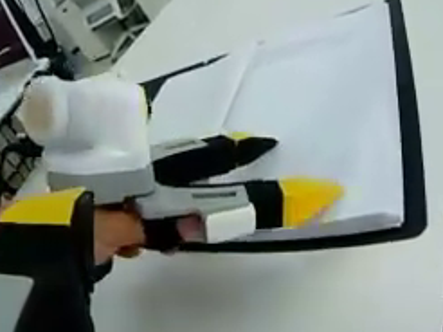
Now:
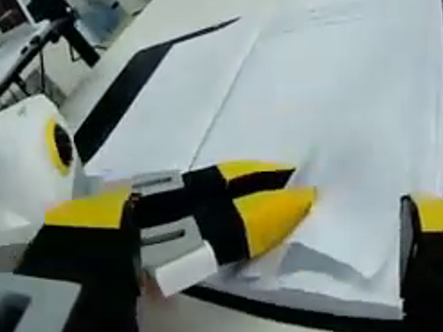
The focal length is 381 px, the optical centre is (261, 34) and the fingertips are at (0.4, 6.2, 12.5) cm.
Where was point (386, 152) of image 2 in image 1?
[356, 162]
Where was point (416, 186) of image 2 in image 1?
[381, 190]
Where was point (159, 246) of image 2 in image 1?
[212, 199]
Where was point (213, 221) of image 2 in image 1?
[258, 191]
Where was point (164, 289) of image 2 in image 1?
[210, 236]
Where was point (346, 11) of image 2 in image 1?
[318, 46]
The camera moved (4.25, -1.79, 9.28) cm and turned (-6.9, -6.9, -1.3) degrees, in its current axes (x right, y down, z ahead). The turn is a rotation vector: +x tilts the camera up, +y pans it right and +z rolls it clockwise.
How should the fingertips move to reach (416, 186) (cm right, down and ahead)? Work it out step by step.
Same point in image 1: (381, 190)
Lens distortion: too large to triangulate
Estimated depth ≈ 16.6 cm
Right of the camera ≈ 7.6 cm
Down from the camera ≈ 7.5 cm
Offset = (right, down, depth) - fingertips = (7.6, 7.5, 16.6) - (0.4, 6.2, 12.5) = (7.2, 1.3, 4.1) cm
Between the fingers? no
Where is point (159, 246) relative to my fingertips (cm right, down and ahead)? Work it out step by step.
Same point in image 1: (212, 199)
Lens distortion: too large to triangulate
Estimated depth ≈ 15.3 cm
Right of the camera ≈ -4.8 cm
Down from the camera ≈ 9.8 cm
Offset = (right, down, depth) - fingertips = (-4.8, 9.8, 15.3) - (0.4, 6.2, 12.5) = (-5.2, 3.6, 2.8) cm
Between the fingers? no
